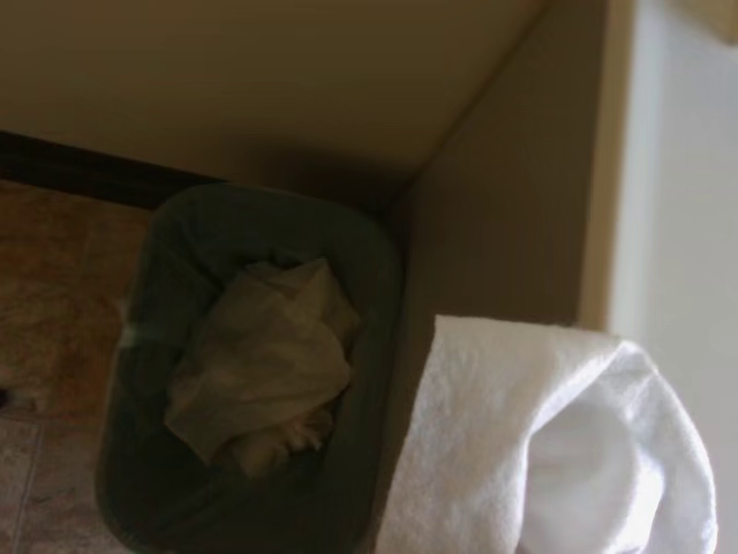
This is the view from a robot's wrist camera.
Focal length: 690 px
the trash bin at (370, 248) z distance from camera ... 0.74 metres
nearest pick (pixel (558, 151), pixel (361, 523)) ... pixel (558, 151)
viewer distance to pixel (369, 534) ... 0.67 metres
